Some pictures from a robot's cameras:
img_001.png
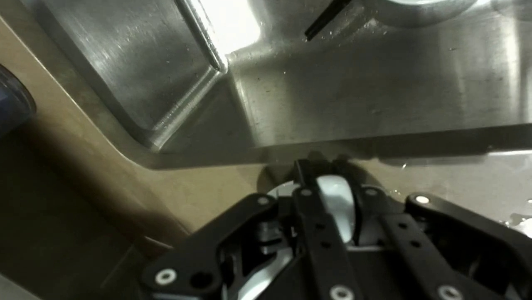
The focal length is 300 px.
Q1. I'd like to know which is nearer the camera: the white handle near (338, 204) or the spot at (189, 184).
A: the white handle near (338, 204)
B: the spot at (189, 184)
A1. A

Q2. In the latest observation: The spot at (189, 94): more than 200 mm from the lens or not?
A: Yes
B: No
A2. A

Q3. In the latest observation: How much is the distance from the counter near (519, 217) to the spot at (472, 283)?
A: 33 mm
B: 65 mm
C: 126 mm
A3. C

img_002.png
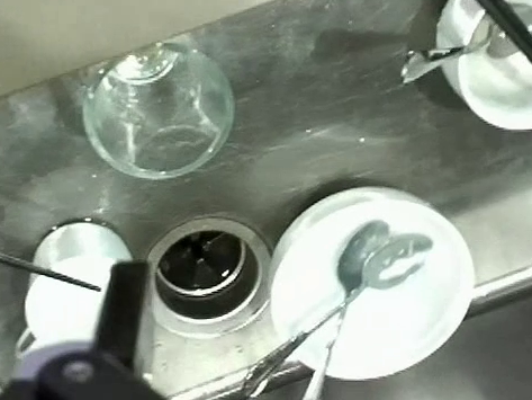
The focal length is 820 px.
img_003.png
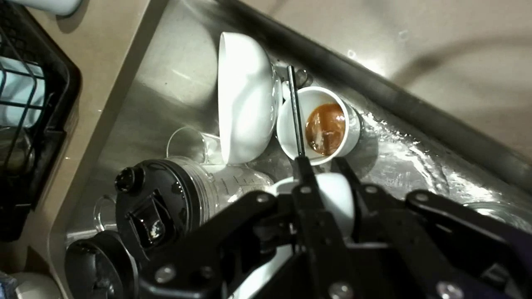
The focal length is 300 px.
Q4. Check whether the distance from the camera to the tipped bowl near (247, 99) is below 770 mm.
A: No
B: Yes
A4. B

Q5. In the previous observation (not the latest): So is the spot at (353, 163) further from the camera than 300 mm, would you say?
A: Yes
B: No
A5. A

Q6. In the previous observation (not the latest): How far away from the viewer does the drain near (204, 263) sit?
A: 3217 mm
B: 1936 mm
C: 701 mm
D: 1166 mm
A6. C

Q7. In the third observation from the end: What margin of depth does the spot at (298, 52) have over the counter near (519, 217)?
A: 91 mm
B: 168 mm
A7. B

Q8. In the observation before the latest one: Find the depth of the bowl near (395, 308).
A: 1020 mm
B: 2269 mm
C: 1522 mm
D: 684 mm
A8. D

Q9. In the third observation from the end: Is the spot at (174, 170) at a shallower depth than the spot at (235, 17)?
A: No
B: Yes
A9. B

